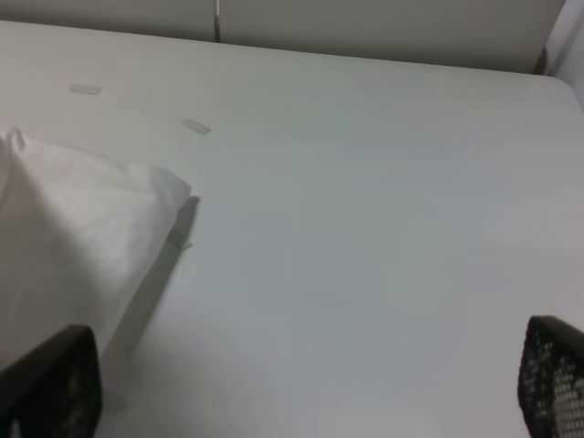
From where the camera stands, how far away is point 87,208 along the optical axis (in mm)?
433

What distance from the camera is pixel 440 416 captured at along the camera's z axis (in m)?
0.359

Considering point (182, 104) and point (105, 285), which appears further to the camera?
point (182, 104)

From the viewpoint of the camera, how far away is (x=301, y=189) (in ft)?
1.651

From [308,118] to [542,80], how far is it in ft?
0.985

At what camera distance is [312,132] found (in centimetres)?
56.3

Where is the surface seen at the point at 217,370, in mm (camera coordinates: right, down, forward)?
(-49, 98, 369)

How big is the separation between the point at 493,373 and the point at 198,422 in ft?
0.664

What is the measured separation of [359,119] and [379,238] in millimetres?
171

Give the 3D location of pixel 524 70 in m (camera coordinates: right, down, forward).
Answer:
(0.295, -0.192, 0.700)

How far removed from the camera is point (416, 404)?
364mm

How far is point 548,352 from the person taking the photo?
10.8cm

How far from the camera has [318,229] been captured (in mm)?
469

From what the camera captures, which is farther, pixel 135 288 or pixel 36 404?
pixel 135 288

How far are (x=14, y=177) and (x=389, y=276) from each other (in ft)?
1.017

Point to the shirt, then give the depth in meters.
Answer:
(74, 220), 0.426 meters

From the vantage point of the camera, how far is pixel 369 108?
60.0cm

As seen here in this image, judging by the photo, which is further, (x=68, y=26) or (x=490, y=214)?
(x=68, y=26)
